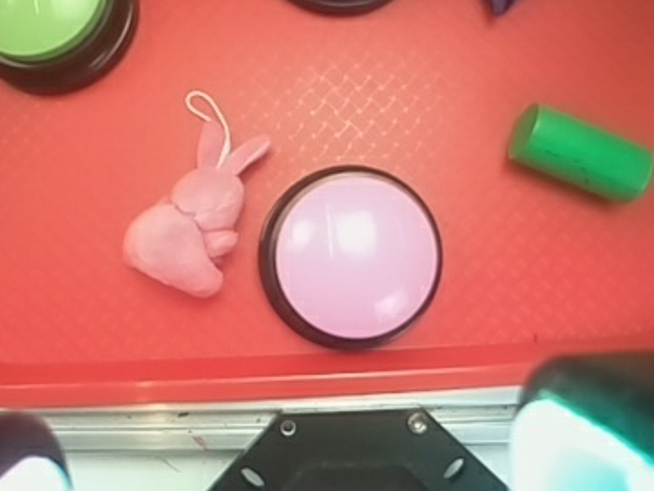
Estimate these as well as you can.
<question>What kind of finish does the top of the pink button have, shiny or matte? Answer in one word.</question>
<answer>Shiny</answer>
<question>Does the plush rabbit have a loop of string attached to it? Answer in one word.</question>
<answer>Yes</answer>
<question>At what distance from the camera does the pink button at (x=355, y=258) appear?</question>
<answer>278 millimetres</answer>
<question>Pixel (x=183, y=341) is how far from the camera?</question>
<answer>306 millimetres</answer>
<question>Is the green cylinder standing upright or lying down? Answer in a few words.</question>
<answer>Lying on its side</answer>
